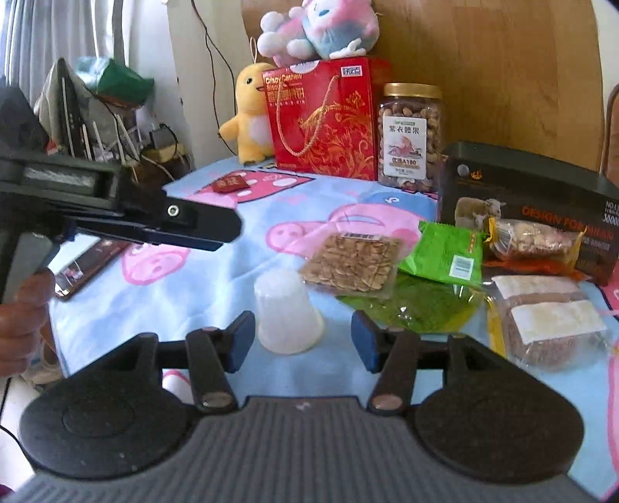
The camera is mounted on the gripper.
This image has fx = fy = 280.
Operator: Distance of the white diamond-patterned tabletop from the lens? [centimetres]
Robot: White diamond-patterned tabletop not visible.
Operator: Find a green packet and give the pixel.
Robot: [445, 252]
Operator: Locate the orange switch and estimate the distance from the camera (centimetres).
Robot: No orange switch in this image.
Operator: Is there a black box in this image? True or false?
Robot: True.
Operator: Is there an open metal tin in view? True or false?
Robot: False.
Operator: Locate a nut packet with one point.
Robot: [534, 240]
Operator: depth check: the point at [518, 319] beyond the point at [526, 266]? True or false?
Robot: False.
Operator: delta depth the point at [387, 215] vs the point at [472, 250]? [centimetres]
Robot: Approx. 10.9 cm.
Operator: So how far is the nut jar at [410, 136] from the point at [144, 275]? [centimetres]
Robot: Approx. 37.0 cm.
